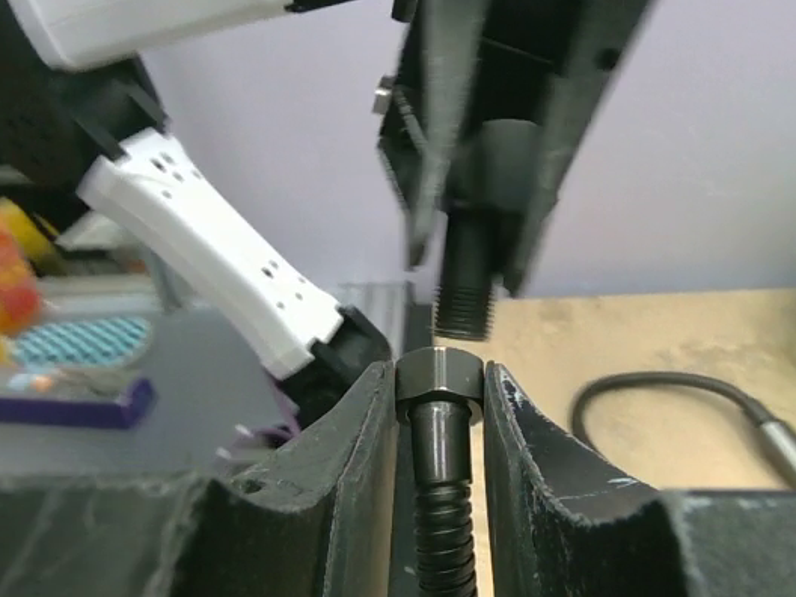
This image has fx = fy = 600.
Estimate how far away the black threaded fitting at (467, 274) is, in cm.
18.5
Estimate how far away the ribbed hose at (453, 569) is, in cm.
12.9
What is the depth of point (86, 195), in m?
0.398
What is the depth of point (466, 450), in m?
0.135
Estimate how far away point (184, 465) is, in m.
0.548
